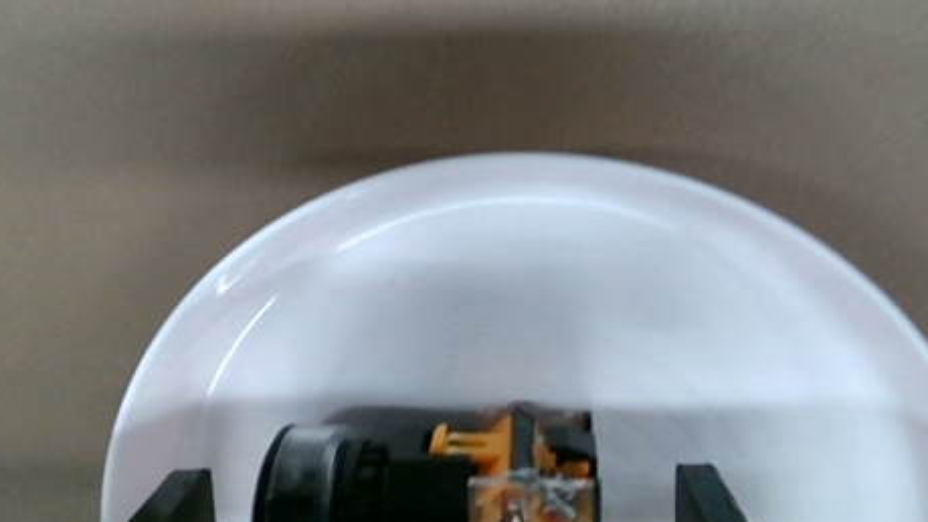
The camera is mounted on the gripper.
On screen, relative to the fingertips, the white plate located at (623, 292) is higher.
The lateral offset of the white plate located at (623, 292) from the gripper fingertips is 3.7 centimetres to the right.
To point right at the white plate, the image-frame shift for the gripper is up.
